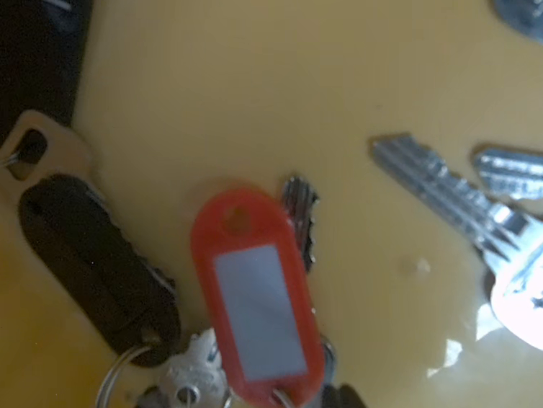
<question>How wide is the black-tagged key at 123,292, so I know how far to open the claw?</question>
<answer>0.7 inches</answer>
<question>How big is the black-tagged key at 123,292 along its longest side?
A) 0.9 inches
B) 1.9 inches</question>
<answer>B</answer>
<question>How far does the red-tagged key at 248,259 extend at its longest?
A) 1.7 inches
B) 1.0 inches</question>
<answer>A</answer>
